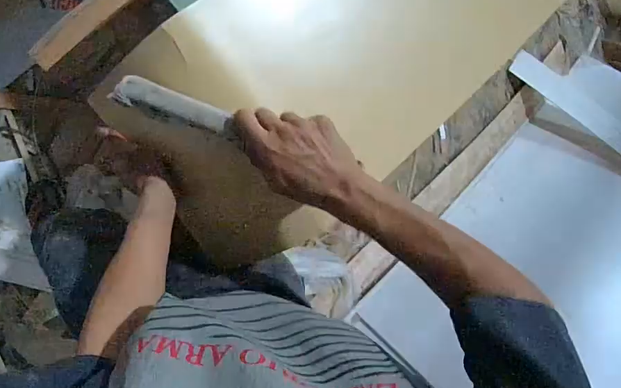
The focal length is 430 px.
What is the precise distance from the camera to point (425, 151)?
5.799 feet

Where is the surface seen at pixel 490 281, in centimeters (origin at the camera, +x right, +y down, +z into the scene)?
(16.7, 6.9, 36.0)

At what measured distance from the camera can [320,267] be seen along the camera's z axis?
1.610 meters

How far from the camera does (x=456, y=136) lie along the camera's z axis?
187.6 centimetres

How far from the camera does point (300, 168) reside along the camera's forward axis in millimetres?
411

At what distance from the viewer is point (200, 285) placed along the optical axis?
541 millimetres

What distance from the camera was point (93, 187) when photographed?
1136 millimetres

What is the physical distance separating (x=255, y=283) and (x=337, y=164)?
24.1 centimetres

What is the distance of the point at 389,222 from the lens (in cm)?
39.5

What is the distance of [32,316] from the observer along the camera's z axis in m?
1.045

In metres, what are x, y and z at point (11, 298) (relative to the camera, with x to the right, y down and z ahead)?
(-0.887, 0.287, 1.022)

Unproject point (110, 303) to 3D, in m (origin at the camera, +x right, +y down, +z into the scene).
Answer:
(-0.187, 0.101, 0.361)

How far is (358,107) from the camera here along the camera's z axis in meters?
2.194
